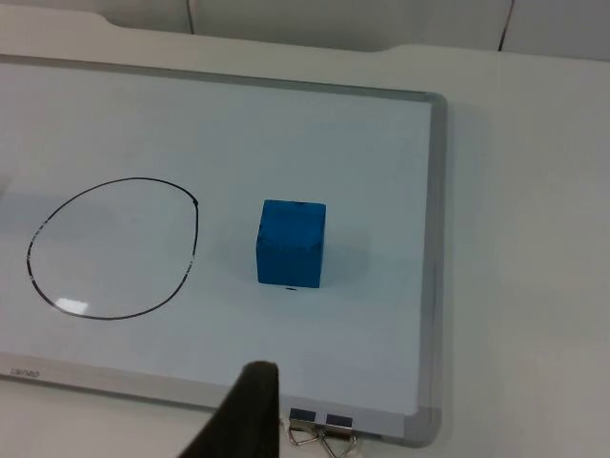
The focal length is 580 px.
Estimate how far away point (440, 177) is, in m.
0.55
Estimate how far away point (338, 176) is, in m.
0.55
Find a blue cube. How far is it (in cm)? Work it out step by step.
Location: (291, 241)
Opposite edges: (286, 285), (293, 201)
Span in the image = √((293 − 286)² + (285 − 201)²) = 84 px
Actual span ≈ 6.7 cm
Depth = focal length × actual span / span in the image = 580 × 6.7 / 84 = 46.3 cm
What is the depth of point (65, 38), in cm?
72.9
